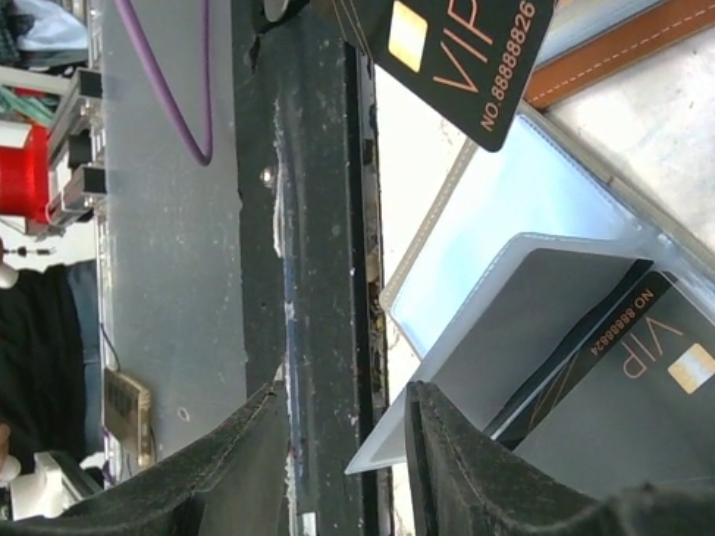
<question>Does the ray from the fingers go within 4 centimeters of the dark credit card seen at (x=457, y=31)?</question>
<answer>Nope</answer>
<question>I need the distance from the fingertips to the black card seen at (x=658, y=401). [centimetres] Tell me briefly.</question>
<answer>Around 8.2 centimeters, I'd say.</answer>
<question>How far is the dark credit card seen at (x=457, y=31) beyond where the jaws currently end, along the gripper axis? [centimetres] Tell me briefly.</question>
<answer>Close to 1.9 centimeters.</answer>
